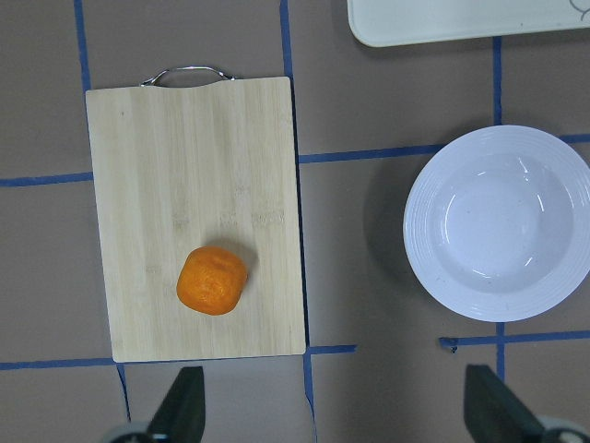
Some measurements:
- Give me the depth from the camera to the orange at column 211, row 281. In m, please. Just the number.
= 0.451
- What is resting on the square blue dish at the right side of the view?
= The dish on the right is round and white rather than square and blue, and it is empty.
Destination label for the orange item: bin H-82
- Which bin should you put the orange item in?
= The orange item should go in bin H-82.
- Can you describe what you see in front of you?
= I see a gray surface marked with blue lines, with a light wooden board on the left that has a rounded orange item on it. An empty white dish sits to the right, and part of a white tray shows at the top. My dark gripper fingers are visible at the bottom.
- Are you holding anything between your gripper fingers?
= No, nothing.
